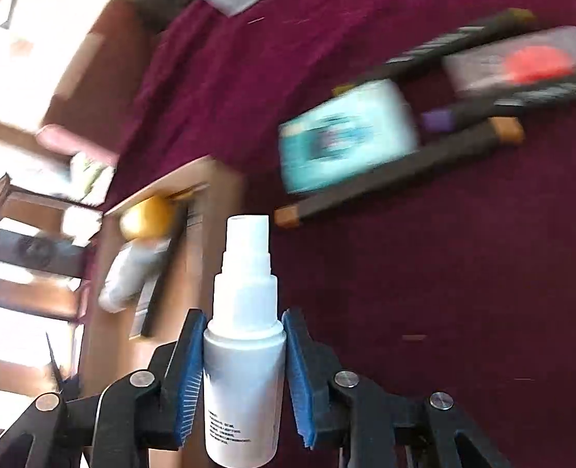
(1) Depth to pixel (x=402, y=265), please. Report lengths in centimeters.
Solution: 15.0 centimeters
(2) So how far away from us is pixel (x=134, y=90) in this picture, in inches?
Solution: 49.3 inches
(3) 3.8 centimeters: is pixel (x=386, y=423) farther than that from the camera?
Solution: yes
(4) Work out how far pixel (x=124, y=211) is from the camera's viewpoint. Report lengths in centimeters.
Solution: 31.6 centimeters
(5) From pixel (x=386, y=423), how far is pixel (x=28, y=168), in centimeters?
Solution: 337.2 centimeters
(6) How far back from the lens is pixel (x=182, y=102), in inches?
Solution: 14.4 inches
